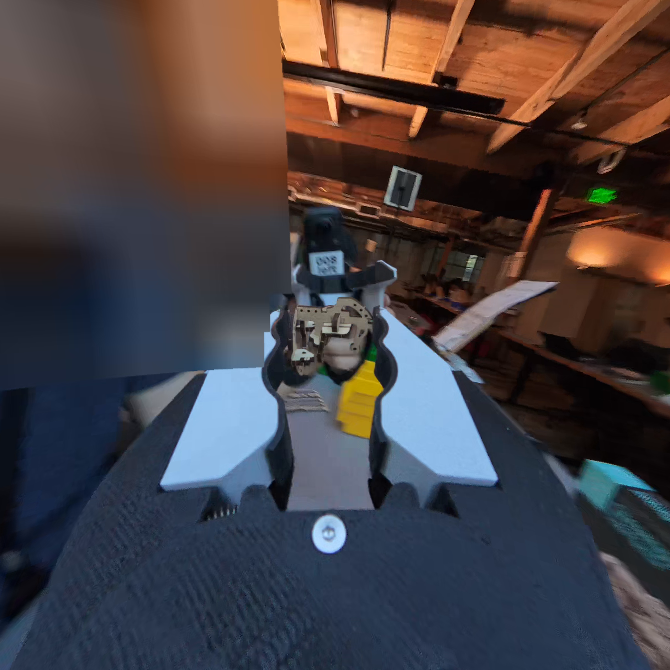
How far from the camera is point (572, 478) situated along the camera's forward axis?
621 millimetres

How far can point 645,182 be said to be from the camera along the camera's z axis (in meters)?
4.351

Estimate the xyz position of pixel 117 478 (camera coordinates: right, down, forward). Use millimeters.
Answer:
(-48, 31, 63)

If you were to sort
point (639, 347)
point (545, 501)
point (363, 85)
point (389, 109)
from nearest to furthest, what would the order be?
point (545, 501), point (639, 347), point (363, 85), point (389, 109)

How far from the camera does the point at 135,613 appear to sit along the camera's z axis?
0.042 metres

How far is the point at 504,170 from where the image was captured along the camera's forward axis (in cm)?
458.1

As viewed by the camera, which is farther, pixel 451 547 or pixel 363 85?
pixel 363 85

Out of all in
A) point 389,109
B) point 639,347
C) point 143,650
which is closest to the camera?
point 143,650

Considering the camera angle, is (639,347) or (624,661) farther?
(639,347)

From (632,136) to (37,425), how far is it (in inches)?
213.86

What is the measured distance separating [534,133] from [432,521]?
19.132 ft

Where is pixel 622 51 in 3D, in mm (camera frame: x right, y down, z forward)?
(2626, -2594, 2629)

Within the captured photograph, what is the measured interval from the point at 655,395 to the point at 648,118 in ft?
11.885

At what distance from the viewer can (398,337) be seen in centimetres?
10.9

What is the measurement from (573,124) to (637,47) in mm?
1340

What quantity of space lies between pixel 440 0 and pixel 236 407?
3969 mm

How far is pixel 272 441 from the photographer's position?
71 mm

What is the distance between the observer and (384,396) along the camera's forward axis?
0.277 feet

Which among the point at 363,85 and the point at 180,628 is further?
the point at 363,85

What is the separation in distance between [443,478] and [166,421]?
0.230 feet

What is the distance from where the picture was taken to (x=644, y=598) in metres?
0.268

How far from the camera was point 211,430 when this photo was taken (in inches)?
2.89

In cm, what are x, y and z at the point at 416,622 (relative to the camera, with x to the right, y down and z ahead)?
(1.2, 4.1, 4.1)
